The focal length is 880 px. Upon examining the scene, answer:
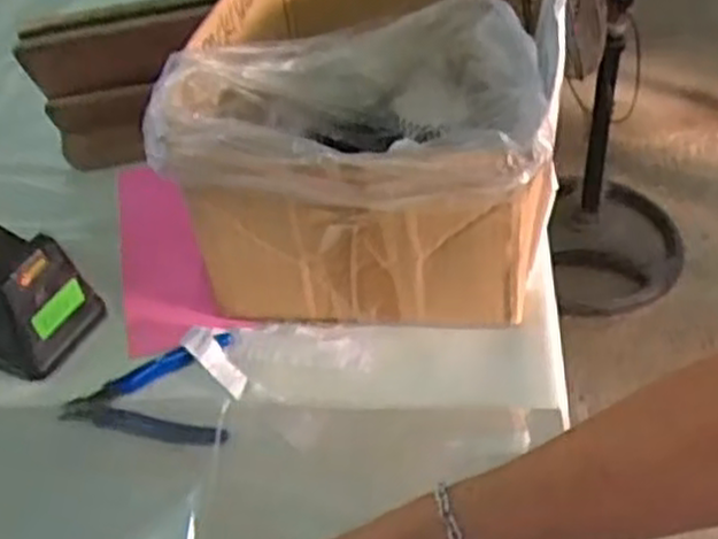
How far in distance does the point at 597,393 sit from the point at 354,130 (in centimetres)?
95.1

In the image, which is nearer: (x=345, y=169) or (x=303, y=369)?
(x=345, y=169)

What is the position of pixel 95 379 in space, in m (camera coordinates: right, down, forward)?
(-0.182, 0.076, 0.627)

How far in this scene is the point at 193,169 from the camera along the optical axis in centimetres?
54.3

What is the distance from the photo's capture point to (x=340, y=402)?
60.2 centimetres

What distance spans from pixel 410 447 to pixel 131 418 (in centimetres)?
18.8

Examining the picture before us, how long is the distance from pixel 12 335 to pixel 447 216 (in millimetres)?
304

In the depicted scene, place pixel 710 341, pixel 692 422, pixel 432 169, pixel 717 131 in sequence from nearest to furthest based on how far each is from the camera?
pixel 692 422, pixel 432 169, pixel 710 341, pixel 717 131

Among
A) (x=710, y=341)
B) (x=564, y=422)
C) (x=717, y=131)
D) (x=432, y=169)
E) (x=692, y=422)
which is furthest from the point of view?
(x=717, y=131)

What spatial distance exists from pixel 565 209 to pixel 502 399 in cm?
113.0

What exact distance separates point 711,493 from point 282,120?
423 millimetres

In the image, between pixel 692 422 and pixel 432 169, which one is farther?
pixel 432 169

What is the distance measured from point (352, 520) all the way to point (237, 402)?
111mm

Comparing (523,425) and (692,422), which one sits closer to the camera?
(692,422)

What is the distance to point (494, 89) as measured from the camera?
62.5cm

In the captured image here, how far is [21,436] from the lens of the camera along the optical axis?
61.2cm

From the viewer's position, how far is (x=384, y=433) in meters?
0.594

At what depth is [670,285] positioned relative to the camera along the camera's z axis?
63.52 inches

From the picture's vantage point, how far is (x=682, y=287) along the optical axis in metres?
1.618

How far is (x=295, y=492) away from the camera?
591 mm

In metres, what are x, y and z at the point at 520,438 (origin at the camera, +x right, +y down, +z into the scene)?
(0.110, 0.114, 0.596)

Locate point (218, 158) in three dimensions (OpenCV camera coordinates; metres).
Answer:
(-0.084, -0.067, 0.532)

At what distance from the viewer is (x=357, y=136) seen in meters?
0.701
